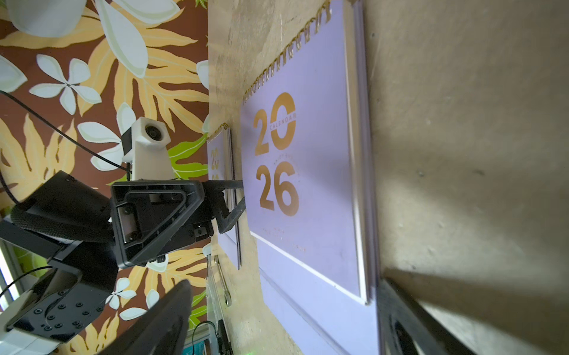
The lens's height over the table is 86 mm.
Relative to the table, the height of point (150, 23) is 102 mm.
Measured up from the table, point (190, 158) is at 38 mm.
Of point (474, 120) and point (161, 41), point (161, 41) is higher.
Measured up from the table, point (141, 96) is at 132 mm.
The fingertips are 43 mm off the table.
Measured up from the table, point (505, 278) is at 0 mm.
